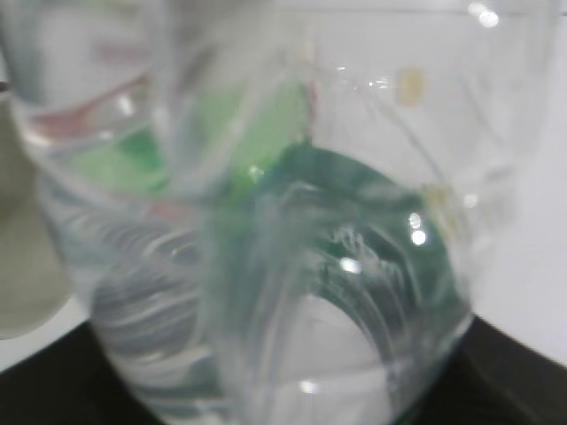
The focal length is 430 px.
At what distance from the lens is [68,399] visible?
5.9 cm

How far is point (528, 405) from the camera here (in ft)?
0.189

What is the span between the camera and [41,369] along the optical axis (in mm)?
68

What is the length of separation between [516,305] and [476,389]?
0.883ft

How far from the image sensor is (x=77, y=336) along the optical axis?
78 mm

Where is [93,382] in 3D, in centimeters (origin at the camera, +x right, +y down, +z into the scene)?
(-2.8, 2.7, 6.4)

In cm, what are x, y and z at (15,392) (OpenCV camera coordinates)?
(-3.8, 2.7, 6.1)

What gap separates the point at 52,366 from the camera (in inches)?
2.72

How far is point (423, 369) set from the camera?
8.2 centimetres

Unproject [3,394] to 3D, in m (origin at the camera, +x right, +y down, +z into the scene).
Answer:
(-0.039, 0.027, 0.060)

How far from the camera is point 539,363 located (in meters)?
0.072

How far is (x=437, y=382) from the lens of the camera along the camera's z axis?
75 mm

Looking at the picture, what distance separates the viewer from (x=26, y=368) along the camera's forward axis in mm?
69
